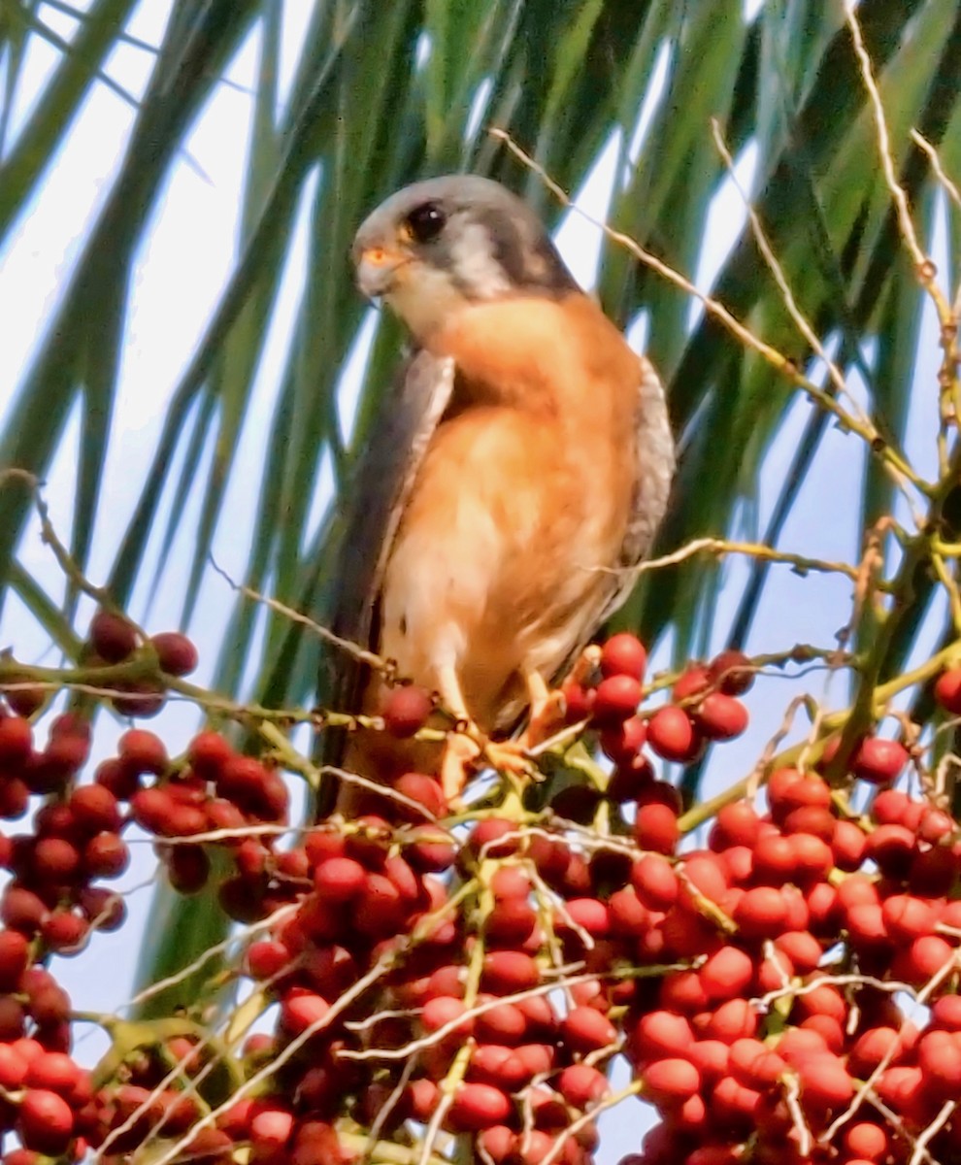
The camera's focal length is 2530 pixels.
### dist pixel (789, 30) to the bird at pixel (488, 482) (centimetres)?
around 17.3 cm

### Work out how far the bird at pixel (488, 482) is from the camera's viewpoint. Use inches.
around 25.6 in

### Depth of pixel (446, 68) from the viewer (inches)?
around 20.9 in

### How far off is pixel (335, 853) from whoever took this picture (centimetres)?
around 43.2 cm

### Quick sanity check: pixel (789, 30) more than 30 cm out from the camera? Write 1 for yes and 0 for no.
1

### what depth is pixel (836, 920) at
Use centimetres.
around 42.2 cm

